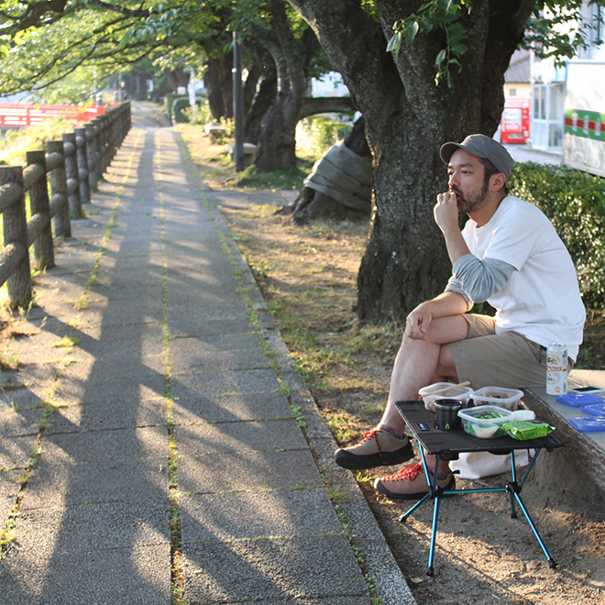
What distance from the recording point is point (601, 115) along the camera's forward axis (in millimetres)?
14047

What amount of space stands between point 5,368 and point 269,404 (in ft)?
5.99

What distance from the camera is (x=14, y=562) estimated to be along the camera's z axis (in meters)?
2.72

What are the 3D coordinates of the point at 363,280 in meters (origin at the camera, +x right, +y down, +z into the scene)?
(0.47, -0.17, 5.77)

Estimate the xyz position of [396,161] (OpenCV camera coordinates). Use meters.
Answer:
(0.68, -1.02, 5.39)

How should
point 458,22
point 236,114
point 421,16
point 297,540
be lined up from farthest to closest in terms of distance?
point 236,114 → point 458,22 → point 421,16 → point 297,540

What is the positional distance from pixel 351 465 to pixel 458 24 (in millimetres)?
2609

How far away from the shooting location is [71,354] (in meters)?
5.09

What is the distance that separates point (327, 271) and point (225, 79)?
59.5 ft

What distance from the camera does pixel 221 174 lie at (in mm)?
16844

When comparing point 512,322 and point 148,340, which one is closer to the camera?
point 512,322

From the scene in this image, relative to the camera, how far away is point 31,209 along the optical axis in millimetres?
7312

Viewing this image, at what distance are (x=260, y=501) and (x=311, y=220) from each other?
7760 mm

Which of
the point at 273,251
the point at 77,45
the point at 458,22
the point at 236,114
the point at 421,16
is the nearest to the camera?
the point at 421,16

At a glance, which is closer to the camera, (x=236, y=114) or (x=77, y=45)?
(x=77, y=45)

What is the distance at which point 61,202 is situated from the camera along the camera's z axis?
8867 millimetres

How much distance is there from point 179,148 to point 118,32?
12.1 meters

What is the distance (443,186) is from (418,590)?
3302mm

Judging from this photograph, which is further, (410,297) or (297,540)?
(410,297)

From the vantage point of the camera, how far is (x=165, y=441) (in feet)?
12.3

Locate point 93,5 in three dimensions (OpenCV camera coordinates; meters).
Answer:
(-2.90, -4.12, 10.30)

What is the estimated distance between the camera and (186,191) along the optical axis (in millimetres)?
13961

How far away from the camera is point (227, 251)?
333 inches
